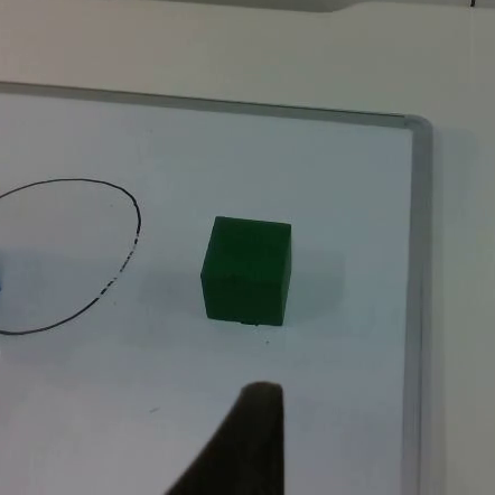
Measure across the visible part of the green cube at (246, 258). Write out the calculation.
True span ≈ 6.7 cm
Edge pixels: (240, 322), (251, 220)
Span in pixels = √((251 − 240)² + (322 − 220)²) = 103 px
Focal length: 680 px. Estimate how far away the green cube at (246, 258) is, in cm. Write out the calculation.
Depth = focal length × true span / span in pixels = 680 × 6.7 / 103 = 44.2 cm
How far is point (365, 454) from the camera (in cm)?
38.8
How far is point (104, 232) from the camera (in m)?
0.496
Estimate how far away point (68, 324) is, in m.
0.444
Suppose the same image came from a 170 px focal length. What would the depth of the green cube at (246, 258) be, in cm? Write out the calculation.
Depth = focal length × true span / span in pixels = 170 × 6.7 / 103 = 11.1 cm
